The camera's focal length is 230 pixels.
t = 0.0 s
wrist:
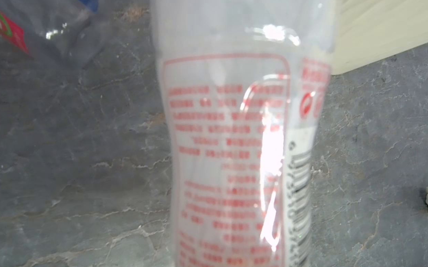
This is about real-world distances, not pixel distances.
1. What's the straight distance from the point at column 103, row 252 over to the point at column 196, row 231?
18.3cm
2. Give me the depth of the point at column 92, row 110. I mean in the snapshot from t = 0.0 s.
21.8cm
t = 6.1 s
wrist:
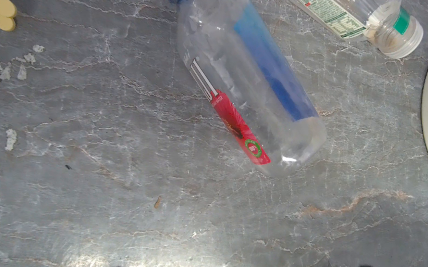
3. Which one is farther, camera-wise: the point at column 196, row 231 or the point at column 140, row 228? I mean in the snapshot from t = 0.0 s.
the point at column 140, row 228
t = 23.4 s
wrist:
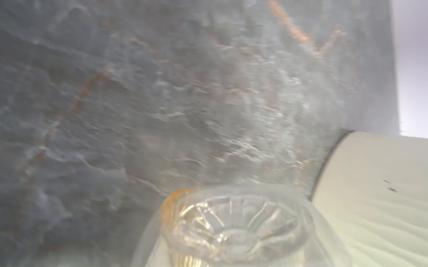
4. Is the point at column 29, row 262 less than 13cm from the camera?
yes
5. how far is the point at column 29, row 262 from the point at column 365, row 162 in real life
26.4cm
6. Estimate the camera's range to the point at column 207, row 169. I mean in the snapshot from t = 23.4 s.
13.6cm
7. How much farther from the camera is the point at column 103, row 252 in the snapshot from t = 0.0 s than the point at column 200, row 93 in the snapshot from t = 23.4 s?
7.9cm
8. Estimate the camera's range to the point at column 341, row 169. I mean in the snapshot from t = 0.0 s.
33.1cm
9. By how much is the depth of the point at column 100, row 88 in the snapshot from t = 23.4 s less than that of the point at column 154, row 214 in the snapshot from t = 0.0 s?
12.8cm
